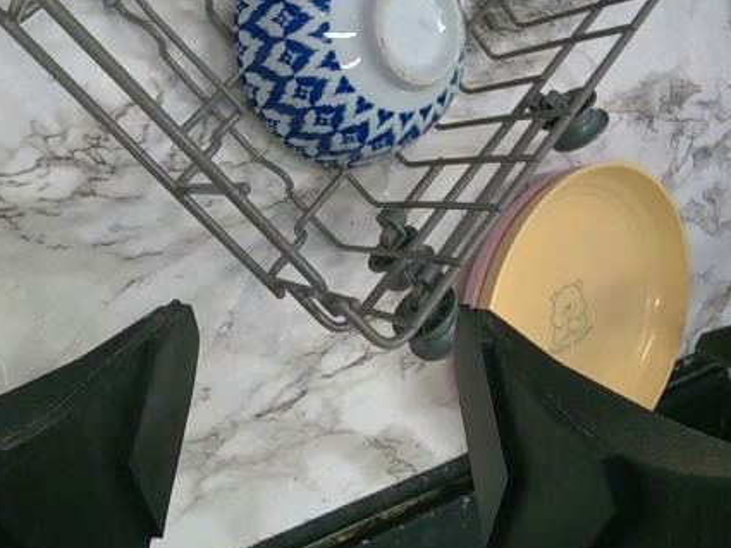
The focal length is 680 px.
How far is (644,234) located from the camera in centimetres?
45.2

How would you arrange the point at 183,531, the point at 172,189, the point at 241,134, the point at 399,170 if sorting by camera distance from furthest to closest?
the point at 399,170
the point at 183,531
the point at 241,134
the point at 172,189

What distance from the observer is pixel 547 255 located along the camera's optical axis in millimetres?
419

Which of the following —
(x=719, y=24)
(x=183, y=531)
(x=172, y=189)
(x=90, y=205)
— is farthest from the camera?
(x=719, y=24)

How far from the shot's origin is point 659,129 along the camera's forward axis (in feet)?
1.595

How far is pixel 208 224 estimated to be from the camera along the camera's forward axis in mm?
269

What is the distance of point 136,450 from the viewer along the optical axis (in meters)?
0.110

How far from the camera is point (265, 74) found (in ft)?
0.918

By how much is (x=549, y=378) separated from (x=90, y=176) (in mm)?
234

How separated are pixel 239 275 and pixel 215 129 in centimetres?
6.9

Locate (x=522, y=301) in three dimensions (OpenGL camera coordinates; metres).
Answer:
(0.095, -0.016, -0.415)

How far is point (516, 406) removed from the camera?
0.101m

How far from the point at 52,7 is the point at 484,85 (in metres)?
0.264

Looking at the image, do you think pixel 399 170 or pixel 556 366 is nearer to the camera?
pixel 556 366

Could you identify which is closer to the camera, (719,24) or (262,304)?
(262,304)

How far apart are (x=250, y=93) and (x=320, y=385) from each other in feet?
0.504

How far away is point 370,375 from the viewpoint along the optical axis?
37.2 centimetres

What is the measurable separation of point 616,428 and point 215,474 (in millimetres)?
280

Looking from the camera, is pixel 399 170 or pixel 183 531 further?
pixel 399 170

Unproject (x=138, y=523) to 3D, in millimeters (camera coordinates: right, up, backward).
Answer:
(-38, -41, -113)

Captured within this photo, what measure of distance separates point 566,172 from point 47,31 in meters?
0.274

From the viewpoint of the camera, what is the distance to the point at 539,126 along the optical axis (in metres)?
0.301

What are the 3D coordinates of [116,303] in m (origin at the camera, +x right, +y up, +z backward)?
(-0.108, -0.013, -0.291)
